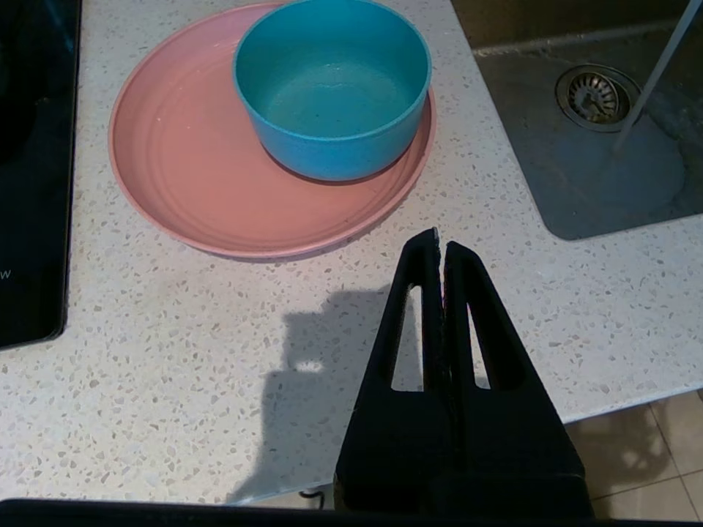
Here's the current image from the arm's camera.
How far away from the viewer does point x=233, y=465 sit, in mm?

241

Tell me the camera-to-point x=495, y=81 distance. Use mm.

634

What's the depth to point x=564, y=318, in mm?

262

